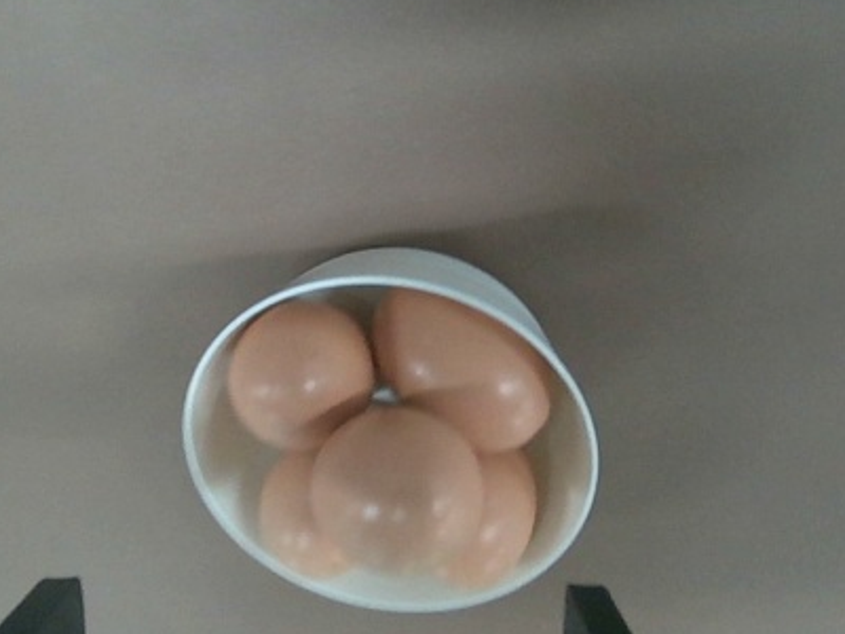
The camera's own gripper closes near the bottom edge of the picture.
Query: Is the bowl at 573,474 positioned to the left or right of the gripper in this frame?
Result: right
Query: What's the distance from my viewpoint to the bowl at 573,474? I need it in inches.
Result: 9.4 inches
